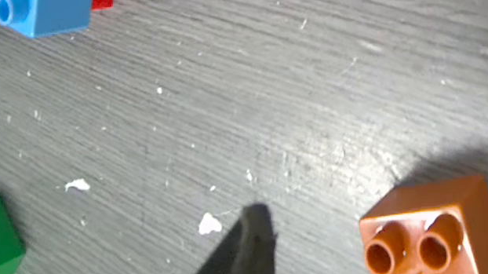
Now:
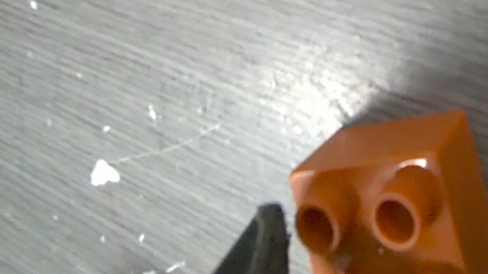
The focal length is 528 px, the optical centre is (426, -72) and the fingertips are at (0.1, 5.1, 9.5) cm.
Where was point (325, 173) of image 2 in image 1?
[383, 220]
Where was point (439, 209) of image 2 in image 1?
[464, 245]
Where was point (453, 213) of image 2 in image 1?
[474, 249]
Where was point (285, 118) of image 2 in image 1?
[351, 180]
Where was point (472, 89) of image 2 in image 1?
out of view
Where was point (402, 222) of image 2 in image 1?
[438, 254]
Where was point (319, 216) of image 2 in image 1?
[381, 250]
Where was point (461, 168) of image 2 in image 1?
[481, 217]
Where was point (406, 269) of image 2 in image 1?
out of view
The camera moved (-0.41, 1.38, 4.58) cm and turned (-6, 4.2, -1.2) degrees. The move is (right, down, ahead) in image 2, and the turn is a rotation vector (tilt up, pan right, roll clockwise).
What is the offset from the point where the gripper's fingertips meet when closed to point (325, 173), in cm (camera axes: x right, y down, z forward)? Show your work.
In image 1: (383, 220)
Lens distortion: small, but non-square pixels can throw off triangulation
Depth by eye ~ 9.6 cm
Right of the camera ~ -1.8 cm
Down from the camera ~ 4.1 cm
From the fingertips = (right, down, depth) - fingertips = (-1.8, 4.1, 9.6) - (0.1, 5.1, 9.5) = (-1.9, -1.0, 0.1) cm
Would the fingertips close on that exact spot? yes
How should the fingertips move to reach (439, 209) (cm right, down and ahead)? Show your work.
In image 1: (464, 245)
Lens distortion: small, but non-square pixels can throw off triangulation
Depth by eye ~ 9.0 cm
Right of the camera ~ 0.2 cm
Down from the camera ~ 4.5 cm
From the fingertips = (right, down, depth) - fingertips = (0.2, 4.5, 9.0) - (0.1, 5.1, 9.5) = (0.1, -0.6, -0.5) cm
Would the fingertips close on that exact spot? yes
